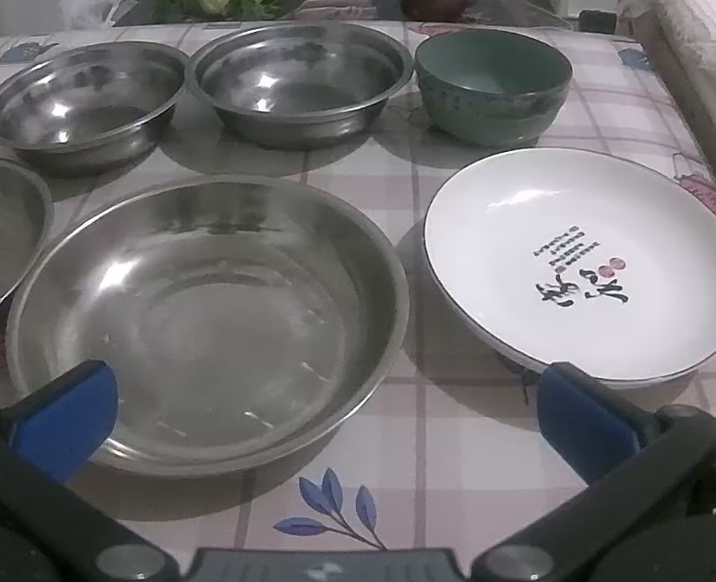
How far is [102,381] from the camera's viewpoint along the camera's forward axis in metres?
0.118

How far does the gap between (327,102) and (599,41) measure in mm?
322

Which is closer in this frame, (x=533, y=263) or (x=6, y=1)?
(x=533, y=263)

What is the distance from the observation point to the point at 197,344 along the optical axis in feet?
1.083

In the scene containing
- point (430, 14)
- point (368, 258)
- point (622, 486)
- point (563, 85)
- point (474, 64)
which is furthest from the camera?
point (430, 14)

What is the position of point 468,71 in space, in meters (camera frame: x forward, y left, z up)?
(0.493, -0.088, 0.170)

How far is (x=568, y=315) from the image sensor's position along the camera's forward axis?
1.094ft

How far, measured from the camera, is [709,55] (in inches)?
19.58

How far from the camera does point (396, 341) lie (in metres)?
0.291

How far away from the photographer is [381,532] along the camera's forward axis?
0.852 ft

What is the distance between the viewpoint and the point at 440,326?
0.341 meters

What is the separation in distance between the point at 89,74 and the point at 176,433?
0.336 m

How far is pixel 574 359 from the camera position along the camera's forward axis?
0.316 metres

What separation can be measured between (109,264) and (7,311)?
6.5cm

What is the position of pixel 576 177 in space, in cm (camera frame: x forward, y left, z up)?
(39.8, -13.9, 7.0)

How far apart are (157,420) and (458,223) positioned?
19.3cm

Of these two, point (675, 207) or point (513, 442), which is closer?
point (513, 442)

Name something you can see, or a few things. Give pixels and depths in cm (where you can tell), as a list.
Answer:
- white printed plate (584, 265): 36.0 cm
- green bowl (494, 82)
